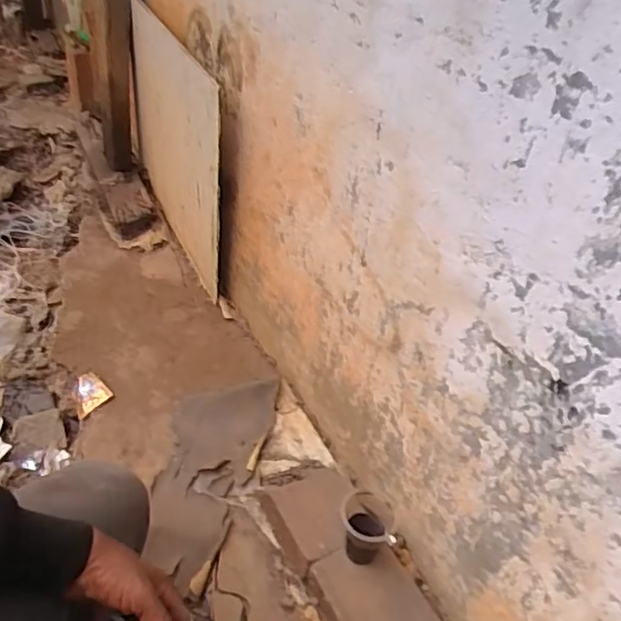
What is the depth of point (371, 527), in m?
0.74
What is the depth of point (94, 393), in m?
1.06
